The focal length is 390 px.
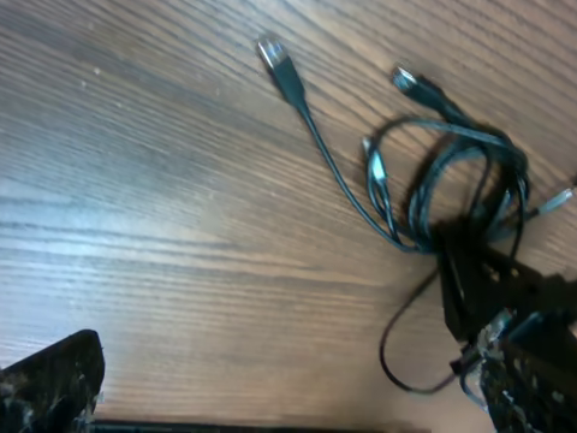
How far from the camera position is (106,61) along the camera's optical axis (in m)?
0.213

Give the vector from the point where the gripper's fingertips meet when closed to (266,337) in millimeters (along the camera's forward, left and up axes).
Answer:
(253, 21, -74)

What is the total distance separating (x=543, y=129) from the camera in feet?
1.023

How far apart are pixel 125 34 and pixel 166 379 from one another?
0.275 metres

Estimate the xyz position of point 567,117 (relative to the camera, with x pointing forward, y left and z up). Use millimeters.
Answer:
(312, -229, 81)

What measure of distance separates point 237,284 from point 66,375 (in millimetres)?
230

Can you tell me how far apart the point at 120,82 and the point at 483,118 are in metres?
0.253

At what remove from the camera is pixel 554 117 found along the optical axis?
0.308 metres

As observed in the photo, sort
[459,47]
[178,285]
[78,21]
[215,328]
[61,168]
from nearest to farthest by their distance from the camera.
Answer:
[78,21] < [61,168] < [459,47] < [178,285] < [215,328]

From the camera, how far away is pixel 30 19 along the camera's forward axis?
195mm

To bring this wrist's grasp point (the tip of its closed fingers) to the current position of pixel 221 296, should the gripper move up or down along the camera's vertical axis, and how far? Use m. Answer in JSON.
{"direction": "down", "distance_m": 0.030}

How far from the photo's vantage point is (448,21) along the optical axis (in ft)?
0.814

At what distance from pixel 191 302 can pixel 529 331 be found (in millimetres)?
238

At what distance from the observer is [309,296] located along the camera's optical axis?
33.7cm

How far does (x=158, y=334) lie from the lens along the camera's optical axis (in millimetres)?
315

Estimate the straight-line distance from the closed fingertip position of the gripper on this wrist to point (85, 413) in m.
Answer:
0.049

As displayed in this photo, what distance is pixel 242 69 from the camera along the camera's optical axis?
231mm

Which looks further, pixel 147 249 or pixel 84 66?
pixel 147 249

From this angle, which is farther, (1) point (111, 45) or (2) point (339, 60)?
(2) point (339, 60)

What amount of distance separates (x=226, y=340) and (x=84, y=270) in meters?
0.130

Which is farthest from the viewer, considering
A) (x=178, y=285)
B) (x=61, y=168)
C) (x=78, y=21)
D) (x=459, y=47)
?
(x=178, y=285)

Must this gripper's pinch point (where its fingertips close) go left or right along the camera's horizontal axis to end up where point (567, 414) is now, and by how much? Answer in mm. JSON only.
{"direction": "right", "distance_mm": 47}

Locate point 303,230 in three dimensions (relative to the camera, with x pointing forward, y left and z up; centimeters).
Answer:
(30.1, -1.2, -1.1)

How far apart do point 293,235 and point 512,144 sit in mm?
190

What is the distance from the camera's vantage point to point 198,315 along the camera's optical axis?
1.036 feet

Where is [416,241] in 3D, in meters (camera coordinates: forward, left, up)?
(0.332, -0.110, -0.021)

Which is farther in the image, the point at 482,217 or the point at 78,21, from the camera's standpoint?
the point at 482,217
